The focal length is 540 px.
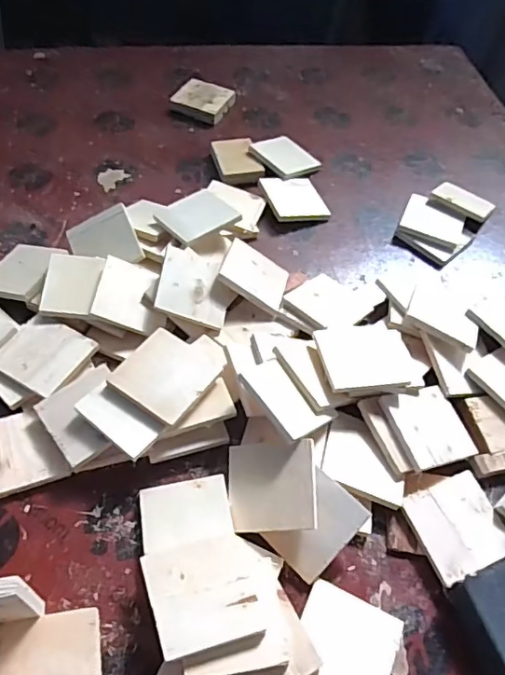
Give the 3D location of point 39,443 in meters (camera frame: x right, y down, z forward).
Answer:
(-0.225, 0.112, 0.558)

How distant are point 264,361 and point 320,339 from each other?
7.5 cm

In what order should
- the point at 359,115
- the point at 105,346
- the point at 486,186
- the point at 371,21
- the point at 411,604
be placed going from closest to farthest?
the point at 411,604 → the point at 105,346 → the point at 486,186 → the point at 359,115 → the point at 371,21

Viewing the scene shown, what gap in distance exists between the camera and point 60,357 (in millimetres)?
608

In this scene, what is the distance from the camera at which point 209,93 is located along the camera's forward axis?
96.7 cm

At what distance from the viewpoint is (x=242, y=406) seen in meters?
0.59

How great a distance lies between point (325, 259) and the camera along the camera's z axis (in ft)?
2.58

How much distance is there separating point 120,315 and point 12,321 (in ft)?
0.42

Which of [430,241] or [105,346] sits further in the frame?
[430,241]

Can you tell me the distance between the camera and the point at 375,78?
1093 millimetres

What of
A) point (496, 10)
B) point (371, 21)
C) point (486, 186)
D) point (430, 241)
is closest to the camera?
point (430, 241)

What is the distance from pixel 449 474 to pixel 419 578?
116 mm

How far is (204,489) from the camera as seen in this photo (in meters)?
0.55

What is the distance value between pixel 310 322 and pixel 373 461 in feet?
0.62

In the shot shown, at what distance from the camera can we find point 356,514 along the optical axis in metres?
0.52

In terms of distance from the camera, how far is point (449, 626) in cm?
51.2

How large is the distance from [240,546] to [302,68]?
0.95m

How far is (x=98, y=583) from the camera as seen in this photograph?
0.49m

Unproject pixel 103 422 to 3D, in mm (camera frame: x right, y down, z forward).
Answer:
(-153, 88, 547)

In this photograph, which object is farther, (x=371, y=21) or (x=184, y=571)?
(x=371, y=21)

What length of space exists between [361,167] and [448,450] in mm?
522

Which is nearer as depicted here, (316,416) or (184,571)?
(184,571)

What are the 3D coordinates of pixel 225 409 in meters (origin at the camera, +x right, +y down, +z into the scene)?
(-0.030, 0.078, 0.578)
